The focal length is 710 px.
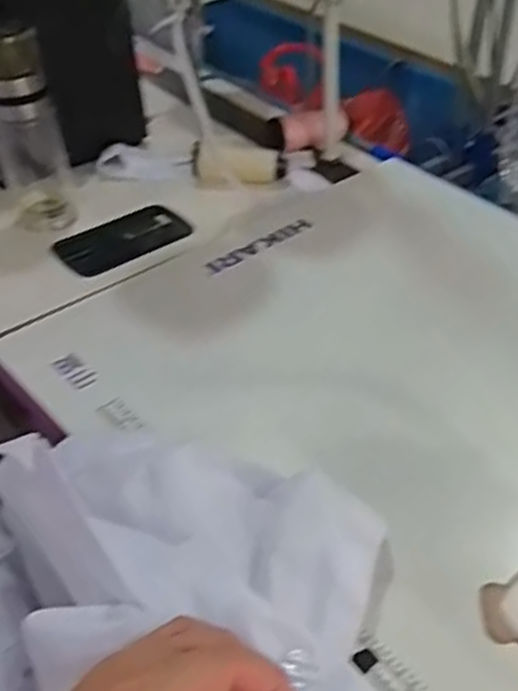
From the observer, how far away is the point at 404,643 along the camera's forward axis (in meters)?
0.538

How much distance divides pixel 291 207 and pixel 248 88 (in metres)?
0.340

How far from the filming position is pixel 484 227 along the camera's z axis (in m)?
0.717

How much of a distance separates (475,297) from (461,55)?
436 mm

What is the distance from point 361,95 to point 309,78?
8.44 inches

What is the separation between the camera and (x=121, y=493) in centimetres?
51.1

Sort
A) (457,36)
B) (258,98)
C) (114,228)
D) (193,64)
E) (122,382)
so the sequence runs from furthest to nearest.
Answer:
(258,98), (457,36), (114,228), (193,64), (122,382)

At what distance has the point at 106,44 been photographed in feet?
2.790

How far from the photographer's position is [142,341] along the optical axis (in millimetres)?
664

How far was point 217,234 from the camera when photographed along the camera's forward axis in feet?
2.637

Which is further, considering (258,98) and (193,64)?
(258,98)

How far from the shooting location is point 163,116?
1.048 metres

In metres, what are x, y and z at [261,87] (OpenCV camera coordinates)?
(0.010, -0.387, 1.100)

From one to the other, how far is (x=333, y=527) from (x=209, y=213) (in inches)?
18.92

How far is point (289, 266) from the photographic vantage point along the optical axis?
730 millimetres

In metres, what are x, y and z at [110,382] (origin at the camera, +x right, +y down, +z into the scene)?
(-0.123, 0.033, 0.629)

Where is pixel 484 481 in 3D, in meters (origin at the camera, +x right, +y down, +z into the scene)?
(0.179, 0.107, 0.535)

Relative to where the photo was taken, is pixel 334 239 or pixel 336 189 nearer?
pixel 334 239

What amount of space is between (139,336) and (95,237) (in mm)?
197

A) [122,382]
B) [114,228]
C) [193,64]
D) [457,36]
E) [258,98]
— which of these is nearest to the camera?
[122,382]

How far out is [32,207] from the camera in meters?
0.826

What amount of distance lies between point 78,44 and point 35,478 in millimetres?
532

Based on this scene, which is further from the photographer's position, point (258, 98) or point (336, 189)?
point (258, 98)
